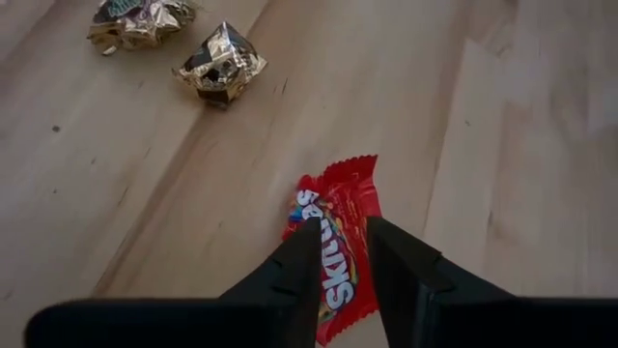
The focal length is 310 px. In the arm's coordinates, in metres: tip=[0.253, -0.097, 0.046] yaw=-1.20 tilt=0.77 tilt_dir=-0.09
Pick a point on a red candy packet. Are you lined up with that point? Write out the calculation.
Red candy packet: at (332, 266)
Going straight down, the gripper lands at: (292, 245)
Error right in the picture: about 0.013 m
Error up in the picture: about -0.010 m
Picture right, in the arm's axes = (cos(yaw), sin(yaw)) = (cos(-1.20), sin(-1.20)) = (0.362, -0.932)
Picture up, in the arm's axes = (-sin(yaw), cos(yaw)) = (0.932, 0.362)
Move = error right * picture right + error up * picture up = 0.013 * (0.362, -0.932) + (-0.010) * (0.932, 0.362) = (-0.005, -0.016) m
Goal = tip + move = (0.253, -0.097) + (-0.005, -0.016) = (0.248, -0.113) m
Length of the move = sqrt((-0.005)^2 + (-0.016)^2) = 0.017 m
Lined up (within 0.02 m)? 0.017 < 0.02, so yes
